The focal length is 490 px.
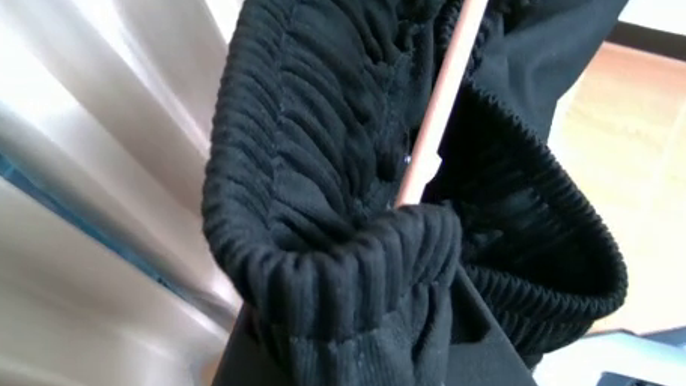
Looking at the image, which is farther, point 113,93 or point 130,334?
point 130,334

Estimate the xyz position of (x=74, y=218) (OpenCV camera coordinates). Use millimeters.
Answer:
(-426, 40, 748)

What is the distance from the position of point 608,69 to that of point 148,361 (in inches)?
60.38

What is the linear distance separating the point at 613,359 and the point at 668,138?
76.2 centimetres

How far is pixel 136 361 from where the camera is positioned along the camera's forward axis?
1005 mm

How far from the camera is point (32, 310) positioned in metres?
0.73

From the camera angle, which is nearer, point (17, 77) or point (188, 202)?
point (17, 77)

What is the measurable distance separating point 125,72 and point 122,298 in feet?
1.39

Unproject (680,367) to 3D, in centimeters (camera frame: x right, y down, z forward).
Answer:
(61.5, 32.0, 90.8)

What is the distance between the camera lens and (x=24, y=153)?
62.7 centimetres

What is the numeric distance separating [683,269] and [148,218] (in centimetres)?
123.3

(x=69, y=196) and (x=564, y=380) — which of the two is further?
(x=564, y=380)

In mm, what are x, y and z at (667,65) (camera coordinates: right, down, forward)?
(953, -375, 1516)

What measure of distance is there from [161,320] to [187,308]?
6.7 cm

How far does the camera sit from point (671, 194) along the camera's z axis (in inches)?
51.84

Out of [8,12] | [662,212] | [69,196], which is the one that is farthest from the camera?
[662,212]

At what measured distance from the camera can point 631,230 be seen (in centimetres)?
129.0

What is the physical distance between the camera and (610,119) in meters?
1.47

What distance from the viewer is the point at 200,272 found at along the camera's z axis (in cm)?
104.7

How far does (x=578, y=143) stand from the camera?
1.45 meters

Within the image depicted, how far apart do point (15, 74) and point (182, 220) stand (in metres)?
0.44

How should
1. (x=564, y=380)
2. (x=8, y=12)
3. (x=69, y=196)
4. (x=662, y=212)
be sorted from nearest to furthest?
1. (x=8, y=12)
2. (x=69, y=196)
3. (x=564, y=380)
4. (x=662, y=212)

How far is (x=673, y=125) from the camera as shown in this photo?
1414 millimetres
